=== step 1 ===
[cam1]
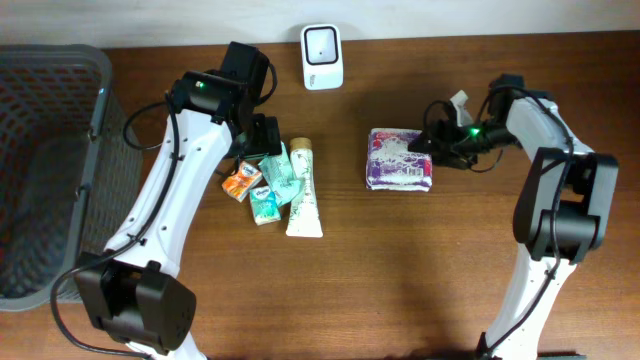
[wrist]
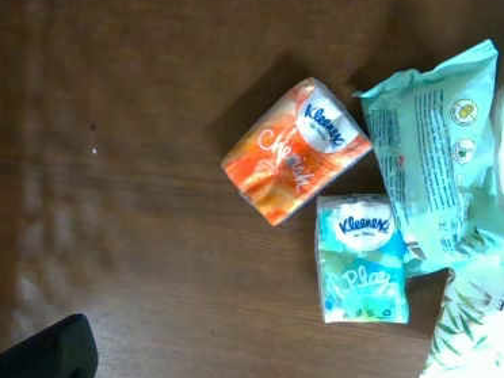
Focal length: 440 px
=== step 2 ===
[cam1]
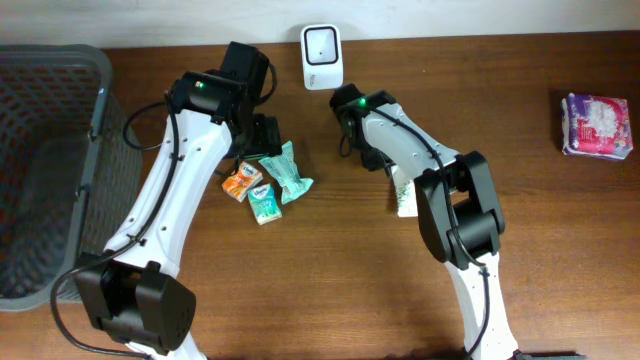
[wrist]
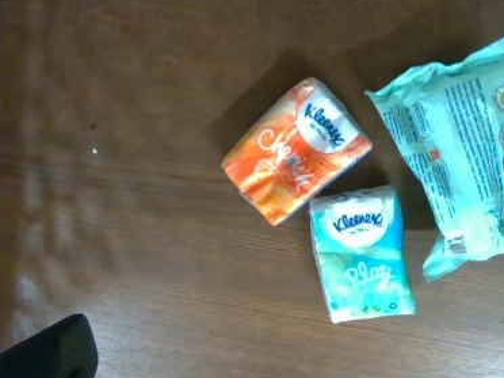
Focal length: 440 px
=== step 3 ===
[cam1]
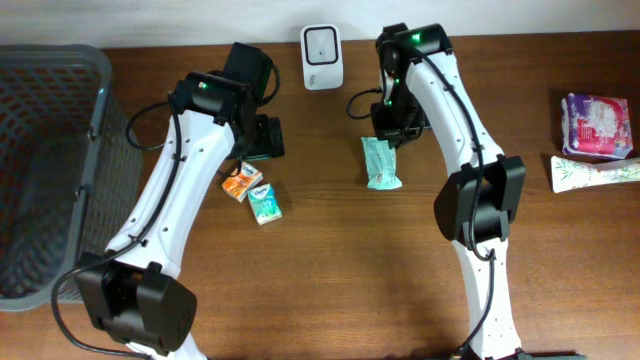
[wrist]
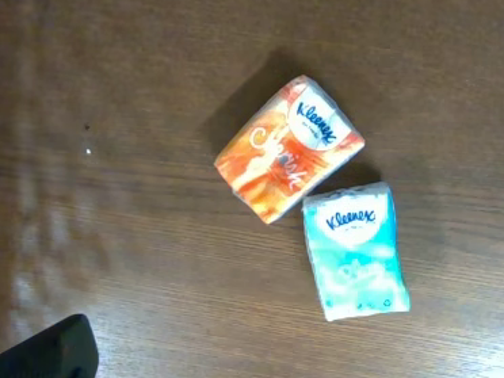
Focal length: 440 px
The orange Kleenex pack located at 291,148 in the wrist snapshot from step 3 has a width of 53 millimeters.
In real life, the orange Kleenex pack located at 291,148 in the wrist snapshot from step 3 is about 78 millimeters long.
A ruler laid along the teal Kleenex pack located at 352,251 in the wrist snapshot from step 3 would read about 77 millimeters.
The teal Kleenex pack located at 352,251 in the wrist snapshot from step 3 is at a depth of 254 millimeters.
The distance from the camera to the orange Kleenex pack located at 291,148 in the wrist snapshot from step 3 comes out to 252 millimeters.
